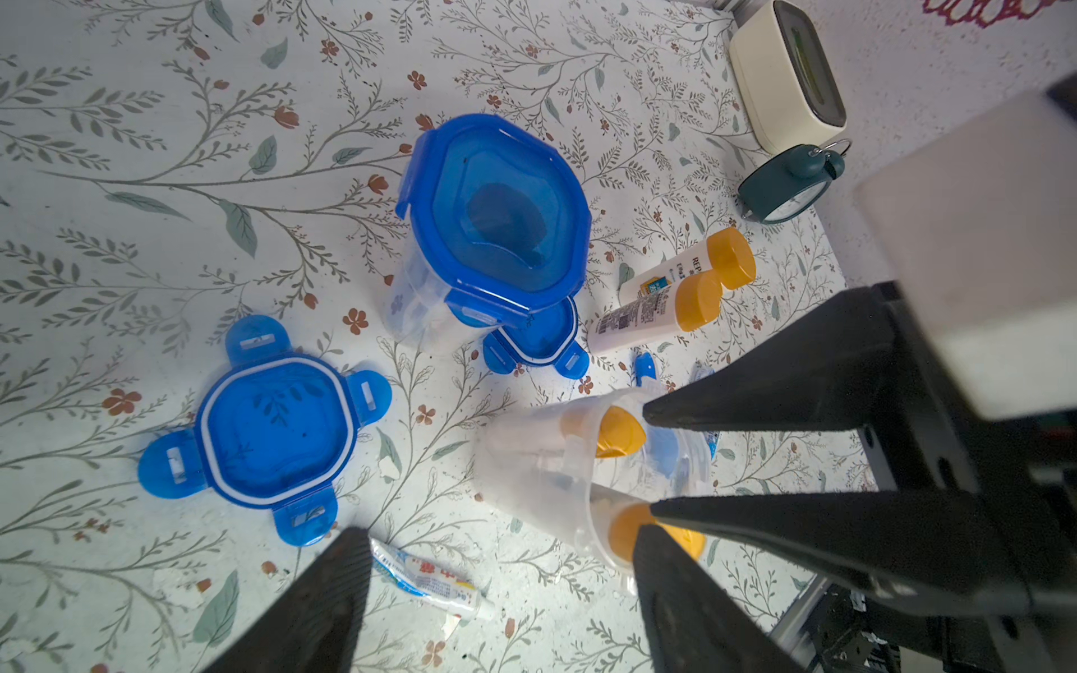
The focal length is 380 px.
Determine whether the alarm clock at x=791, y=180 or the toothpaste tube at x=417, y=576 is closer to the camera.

the toothpaste tube

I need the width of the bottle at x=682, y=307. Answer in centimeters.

around 3.3 centimeters

